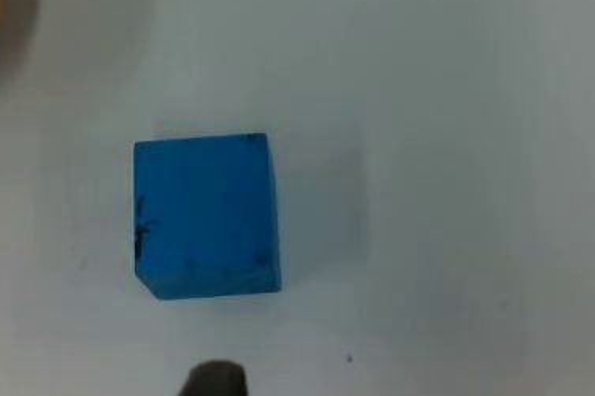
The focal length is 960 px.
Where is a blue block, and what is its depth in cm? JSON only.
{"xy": [207, 243], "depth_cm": 33.9}
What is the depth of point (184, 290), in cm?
36.9
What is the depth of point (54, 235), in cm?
39.4
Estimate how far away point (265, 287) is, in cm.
37.2
